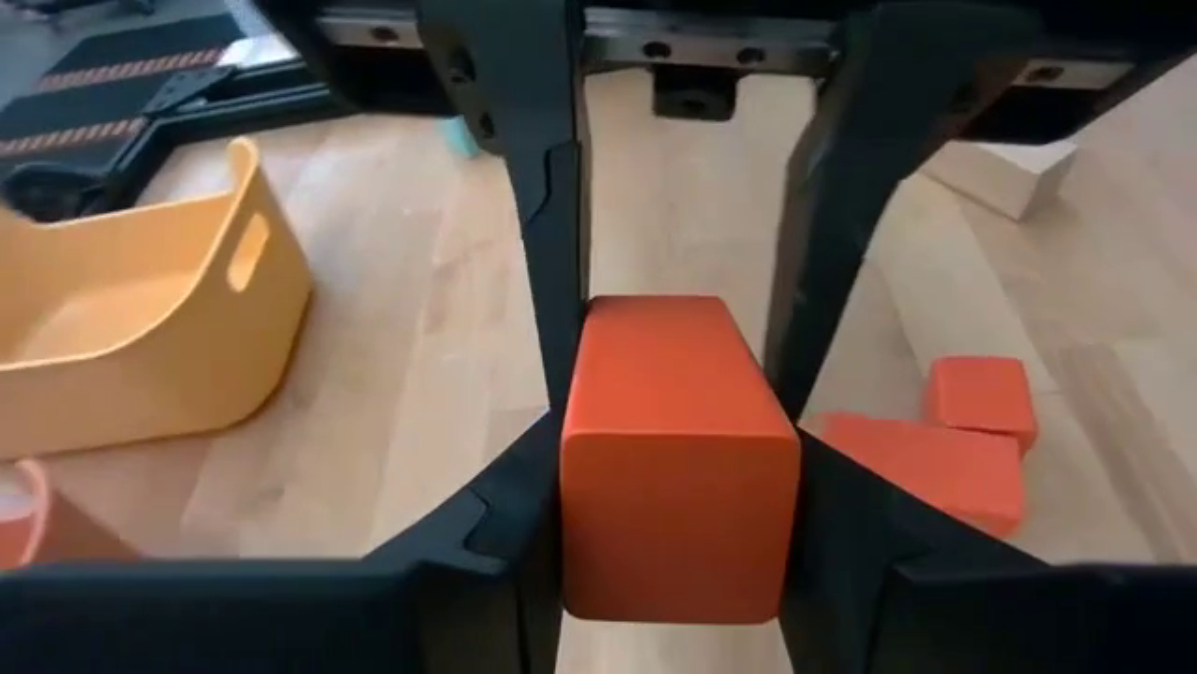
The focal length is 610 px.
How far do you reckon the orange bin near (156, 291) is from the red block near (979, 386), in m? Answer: around 0.434 m
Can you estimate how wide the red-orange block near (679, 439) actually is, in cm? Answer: around 3.0 cm
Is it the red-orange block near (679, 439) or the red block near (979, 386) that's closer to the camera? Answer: the red-orange block
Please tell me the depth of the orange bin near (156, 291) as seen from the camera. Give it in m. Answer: around 0.364 m
